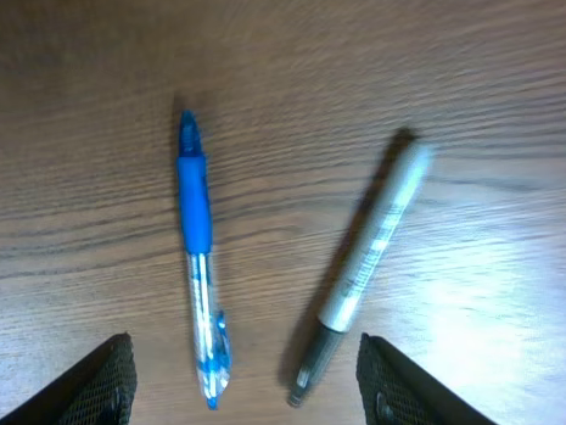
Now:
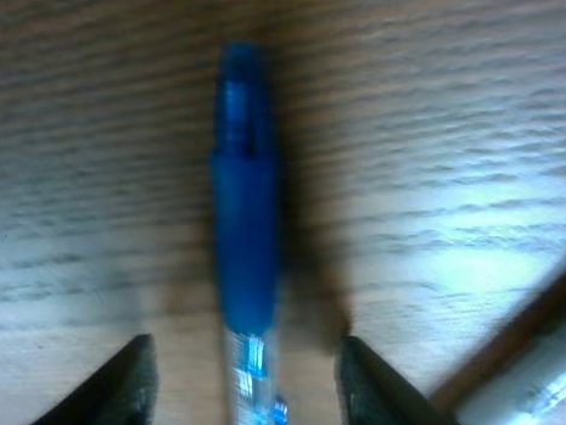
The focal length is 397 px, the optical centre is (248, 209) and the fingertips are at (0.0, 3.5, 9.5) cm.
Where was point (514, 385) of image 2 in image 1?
[341, 284]
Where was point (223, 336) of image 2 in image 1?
[186, 263]
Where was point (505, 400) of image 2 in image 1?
[337, 293]
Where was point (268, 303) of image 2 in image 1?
[209, 236]
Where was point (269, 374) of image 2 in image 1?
[211, 284]
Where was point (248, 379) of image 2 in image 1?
[199, 286]
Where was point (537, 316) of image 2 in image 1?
[349, 245]
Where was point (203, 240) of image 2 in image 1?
[173, 207]
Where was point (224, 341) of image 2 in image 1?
[187, 266]
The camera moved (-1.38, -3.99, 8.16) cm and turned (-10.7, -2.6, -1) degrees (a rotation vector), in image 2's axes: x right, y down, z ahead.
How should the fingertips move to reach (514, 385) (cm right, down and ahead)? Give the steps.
Match in image 1: (341, 284)
Lens distortion: small
Corrected for the turn = (341, 284) rotated by (10.7, 2.6, 1) degrees = (358, 211)
Parallax in y = 211 - 385 = -174 px
Pixels from centre = 211 - 209 = 2 px
Depth = (focal length · move down - pixels from centre · move ahead) / parallax = (397 · (-3.99) - 2 · 8.16) / (-174) = (-1584.03 - 16.32) / (-174) = -1600.35 / (-174) = 9.2 cm
Right of the camera = (x - centre x) · depth / focal length = (514 - 248) · 9.2 / 397 = 6.2 cm
Down from the camera = (y - centre y) · depth / focal length = (385 - 209) · 9.2 / 397 = 4.1 cm
From the fingertips = (right, down, depth) - fingertips = (6.2, 4.1, 9.2) - (0.0, 3.5, 9.5) = (6.2, 0.6, -0.3) cm
Between the fingers? no
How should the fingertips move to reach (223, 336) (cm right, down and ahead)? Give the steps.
Match in image 1: (186, 263)
Lens distortion: small
Corrected for the turn = (186, 263) rotated by (10.7, 2.6, 1) degrees = (205, 187)
Parallax in y = 187 - 336 = -149 px
Pixels from centre = 187 - 209 = -22 px
Depth = (focal length · move down - pixels from centre · move ahead) / parallax = (397 · (-3.99) - (-22) · 8.16) / (-149) = (-1584.03 - (-179.52)) / (-149) = -1404.51 / (-149) = 9.4 cm
Right of the camera = (x - centre x) · depth / focal length = (223 - 248) · 9.4 / 397 = -0.6 cm
Down from the camera = (y - centre y) · depth / focal length = (336 - 209) · 9.4 / 397 = 3.0 cm
From the fingertips = (right, down, depth) - fingertips = (-0.6, 3.0, 9.4) - (0.0, 3.5, 9.5) = (-0.6, -0.5, -0.1) cm
Between the fingers? yes
